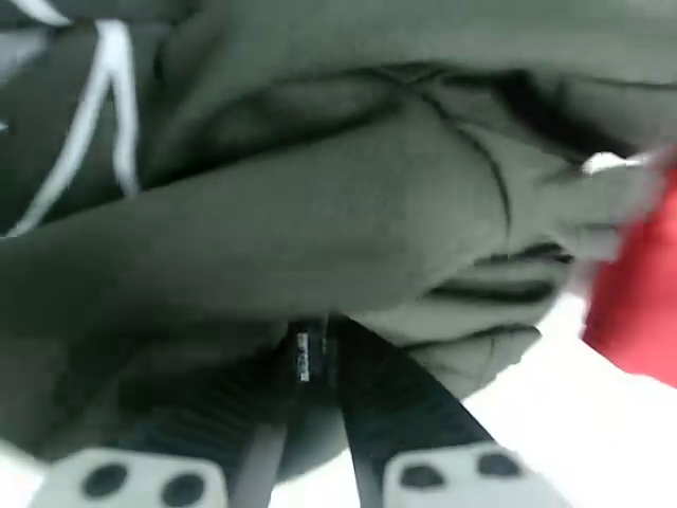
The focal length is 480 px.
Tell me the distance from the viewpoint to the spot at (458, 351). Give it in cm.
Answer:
15.3 cm
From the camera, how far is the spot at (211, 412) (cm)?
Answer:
9.4 cm
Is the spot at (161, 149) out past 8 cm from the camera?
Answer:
Yep
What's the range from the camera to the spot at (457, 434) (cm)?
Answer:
8.6 cm
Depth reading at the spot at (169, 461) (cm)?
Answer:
7.6 cm
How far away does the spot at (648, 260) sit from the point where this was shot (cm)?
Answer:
14.6 cm
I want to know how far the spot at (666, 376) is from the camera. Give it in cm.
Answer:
15.0 cm
